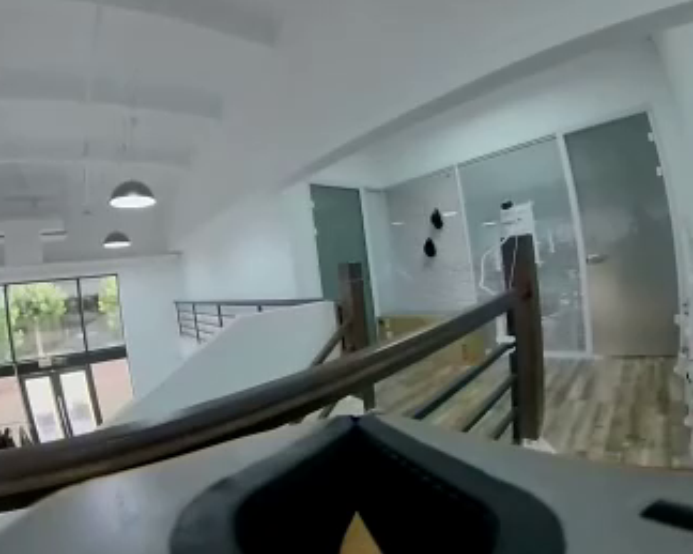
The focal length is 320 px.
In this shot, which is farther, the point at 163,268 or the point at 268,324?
the point at 163,268

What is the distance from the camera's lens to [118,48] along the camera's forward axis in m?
2.555

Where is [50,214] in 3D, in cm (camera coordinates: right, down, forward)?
(-595.0, -117.5, 512.6)

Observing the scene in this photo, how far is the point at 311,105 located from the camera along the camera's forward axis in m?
2.696

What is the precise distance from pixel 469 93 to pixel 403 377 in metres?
2.928

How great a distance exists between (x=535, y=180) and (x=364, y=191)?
2382 mm

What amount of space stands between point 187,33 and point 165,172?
3.298 meters

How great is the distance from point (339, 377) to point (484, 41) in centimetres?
194.0

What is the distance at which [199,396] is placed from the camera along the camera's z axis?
1836 mm

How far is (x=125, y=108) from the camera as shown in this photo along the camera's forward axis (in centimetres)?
333.8

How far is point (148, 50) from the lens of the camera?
8.904 ft

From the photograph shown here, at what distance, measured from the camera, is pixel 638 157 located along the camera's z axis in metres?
2.454

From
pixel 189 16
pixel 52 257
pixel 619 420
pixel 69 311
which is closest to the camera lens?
pixel 619 420

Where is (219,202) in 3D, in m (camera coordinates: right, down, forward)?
(-1.821, -1.061, 4.386)

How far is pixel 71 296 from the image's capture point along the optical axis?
552.7 centimetres

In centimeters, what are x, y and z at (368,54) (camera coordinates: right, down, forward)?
(16.5, -167.6, 213.1)

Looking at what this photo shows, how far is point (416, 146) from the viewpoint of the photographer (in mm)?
4158

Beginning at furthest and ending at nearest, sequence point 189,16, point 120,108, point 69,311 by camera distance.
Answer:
point 69,311 → point 120,108 → point 189,16

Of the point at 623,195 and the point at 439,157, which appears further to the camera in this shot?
the point at 439,157

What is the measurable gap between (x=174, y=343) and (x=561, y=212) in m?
7.202

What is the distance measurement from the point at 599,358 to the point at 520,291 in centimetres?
241.5

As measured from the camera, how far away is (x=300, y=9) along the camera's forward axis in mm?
2627

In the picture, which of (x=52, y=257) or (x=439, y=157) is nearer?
(x=439, y=157)
